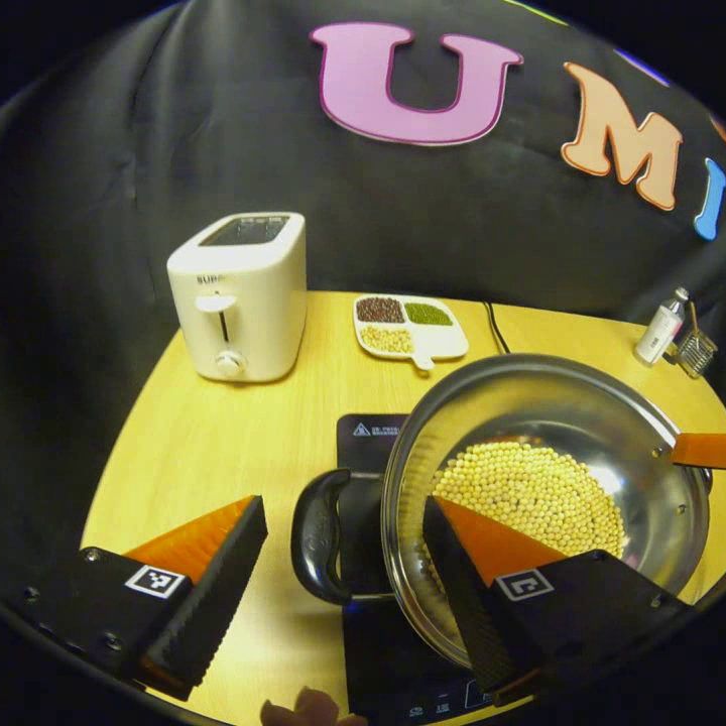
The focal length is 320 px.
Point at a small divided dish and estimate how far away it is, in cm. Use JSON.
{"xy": [407, 326], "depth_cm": 43.7}
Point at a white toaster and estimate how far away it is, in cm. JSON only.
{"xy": [237, 270], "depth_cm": 24.8}
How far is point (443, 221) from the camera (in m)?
0.421
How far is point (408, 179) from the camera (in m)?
0.373
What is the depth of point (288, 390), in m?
0.342
